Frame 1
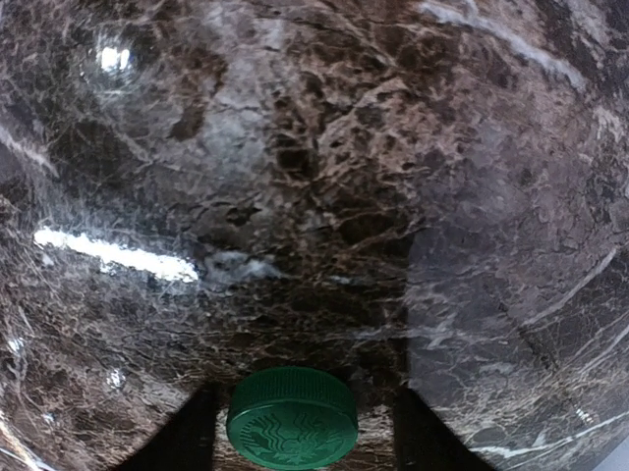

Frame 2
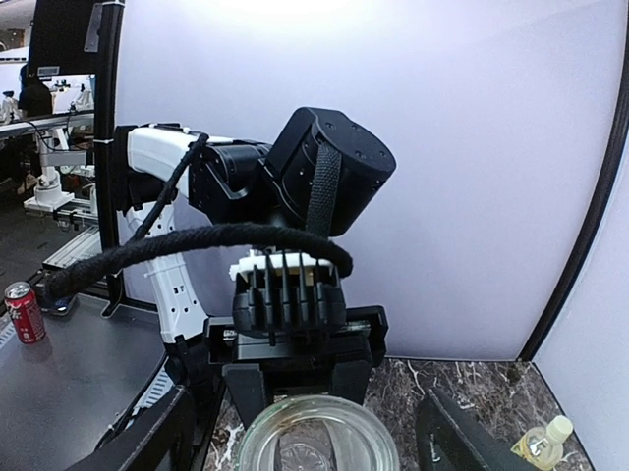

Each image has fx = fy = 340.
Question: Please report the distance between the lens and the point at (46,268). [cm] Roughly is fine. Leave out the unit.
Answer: 71

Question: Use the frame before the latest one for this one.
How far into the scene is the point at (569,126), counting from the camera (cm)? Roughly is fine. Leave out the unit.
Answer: 6

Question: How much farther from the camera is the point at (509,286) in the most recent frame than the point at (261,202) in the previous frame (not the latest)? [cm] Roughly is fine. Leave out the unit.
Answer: 57

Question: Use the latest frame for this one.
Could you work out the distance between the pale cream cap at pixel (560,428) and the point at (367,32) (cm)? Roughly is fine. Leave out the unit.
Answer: 61

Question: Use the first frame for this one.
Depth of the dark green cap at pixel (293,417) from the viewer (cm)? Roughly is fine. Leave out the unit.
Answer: 8

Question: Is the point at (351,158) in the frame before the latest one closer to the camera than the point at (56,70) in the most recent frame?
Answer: Yes

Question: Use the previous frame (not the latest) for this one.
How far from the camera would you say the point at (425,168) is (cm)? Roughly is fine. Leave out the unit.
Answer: 7

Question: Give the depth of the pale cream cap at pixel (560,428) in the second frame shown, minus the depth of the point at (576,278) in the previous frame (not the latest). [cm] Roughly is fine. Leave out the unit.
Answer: 18

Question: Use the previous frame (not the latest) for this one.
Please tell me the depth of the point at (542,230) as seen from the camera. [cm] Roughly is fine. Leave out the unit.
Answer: 7

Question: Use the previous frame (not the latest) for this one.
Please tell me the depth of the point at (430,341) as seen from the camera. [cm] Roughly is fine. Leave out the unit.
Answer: 9

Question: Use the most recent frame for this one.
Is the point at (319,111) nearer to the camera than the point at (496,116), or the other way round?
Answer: point at (319,111)

